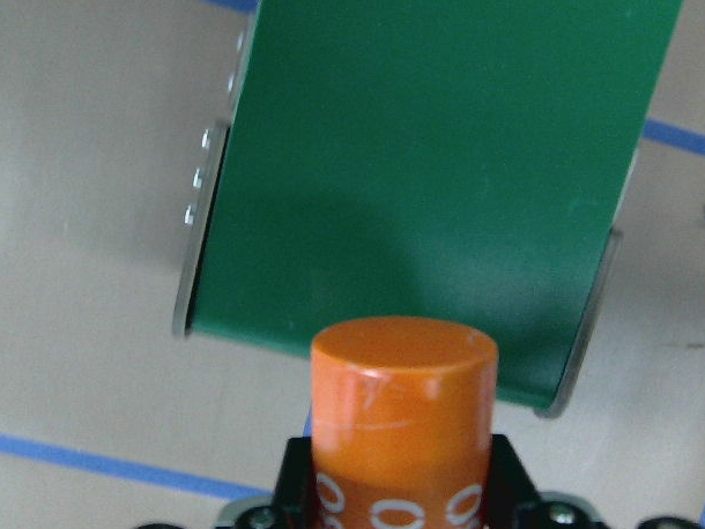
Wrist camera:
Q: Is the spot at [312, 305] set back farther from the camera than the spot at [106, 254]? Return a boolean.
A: False
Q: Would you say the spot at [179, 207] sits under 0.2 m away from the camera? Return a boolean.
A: False
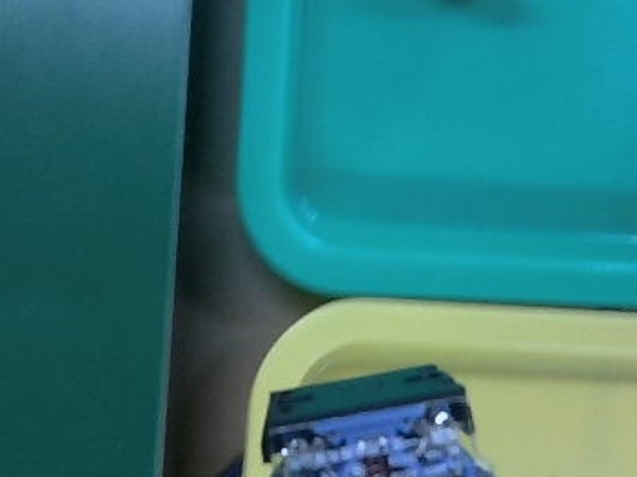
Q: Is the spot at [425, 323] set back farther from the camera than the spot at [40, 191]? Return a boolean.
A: True
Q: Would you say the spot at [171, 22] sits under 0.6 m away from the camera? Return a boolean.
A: True
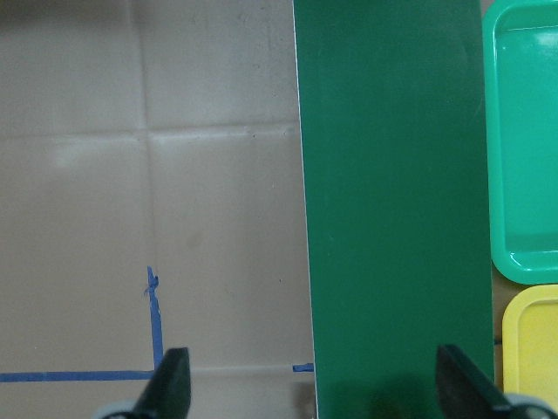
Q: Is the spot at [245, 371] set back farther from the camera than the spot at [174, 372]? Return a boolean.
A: True
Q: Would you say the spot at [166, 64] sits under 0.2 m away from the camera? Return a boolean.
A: False
